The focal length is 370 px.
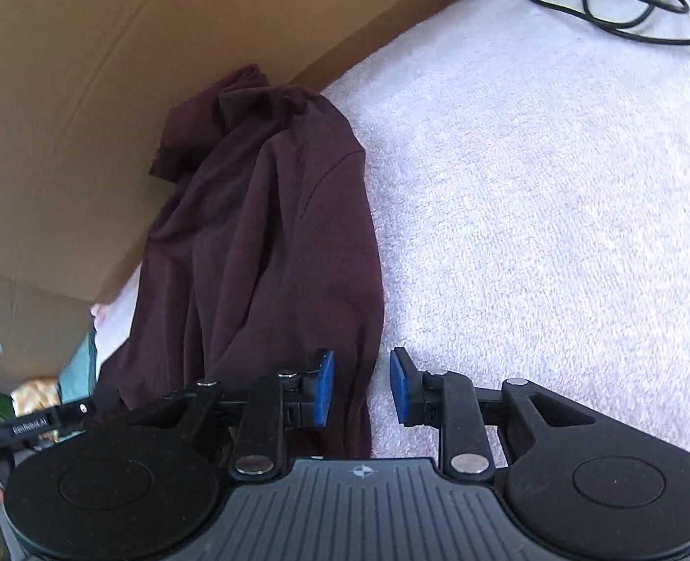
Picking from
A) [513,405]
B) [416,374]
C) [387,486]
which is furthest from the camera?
[416,374]

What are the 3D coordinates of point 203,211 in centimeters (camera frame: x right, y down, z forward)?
(-9.8, -4.7, 23.8)

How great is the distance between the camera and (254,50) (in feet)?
0.70

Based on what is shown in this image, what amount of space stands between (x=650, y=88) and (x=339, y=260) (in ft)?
0.54

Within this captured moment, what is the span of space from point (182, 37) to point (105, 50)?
0.06 meters

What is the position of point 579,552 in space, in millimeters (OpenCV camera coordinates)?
(32, 38, 33)

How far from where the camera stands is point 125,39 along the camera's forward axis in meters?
0.17

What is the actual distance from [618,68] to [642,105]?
1.11 inches

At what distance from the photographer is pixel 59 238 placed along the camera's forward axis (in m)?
0.32

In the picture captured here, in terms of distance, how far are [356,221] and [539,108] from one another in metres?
0.10

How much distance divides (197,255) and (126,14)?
0.17m

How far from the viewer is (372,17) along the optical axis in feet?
0.68

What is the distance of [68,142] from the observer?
0.23 meters

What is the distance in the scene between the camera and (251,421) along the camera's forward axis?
0.07 metres

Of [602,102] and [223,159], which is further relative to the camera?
[223,159]

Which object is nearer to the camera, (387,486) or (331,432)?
(387,486)

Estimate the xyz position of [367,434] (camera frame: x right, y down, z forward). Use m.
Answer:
(0.009, 0.064, 0.142)

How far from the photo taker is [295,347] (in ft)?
0.50

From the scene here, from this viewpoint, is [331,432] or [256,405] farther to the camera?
[331,432]

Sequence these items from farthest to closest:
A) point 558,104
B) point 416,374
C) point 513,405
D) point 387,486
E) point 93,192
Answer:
point 93,192, point 558,104, point 416,374, point 513,405, point 387,486

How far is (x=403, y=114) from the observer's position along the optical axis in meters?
0.20

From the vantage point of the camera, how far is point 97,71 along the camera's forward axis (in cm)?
18.6

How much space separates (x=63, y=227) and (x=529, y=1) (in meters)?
0.46
